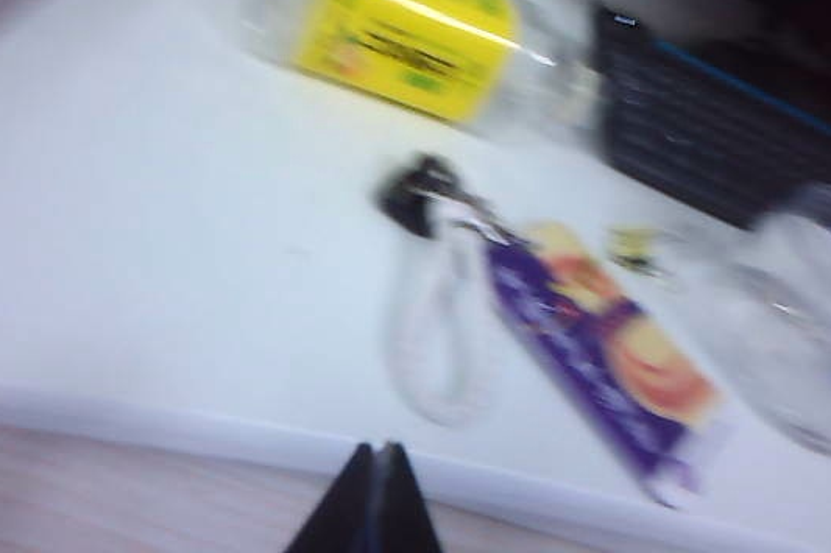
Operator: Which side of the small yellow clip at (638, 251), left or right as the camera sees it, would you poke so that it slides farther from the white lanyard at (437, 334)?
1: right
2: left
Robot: 2
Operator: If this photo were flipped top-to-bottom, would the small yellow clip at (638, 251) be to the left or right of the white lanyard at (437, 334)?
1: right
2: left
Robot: 1
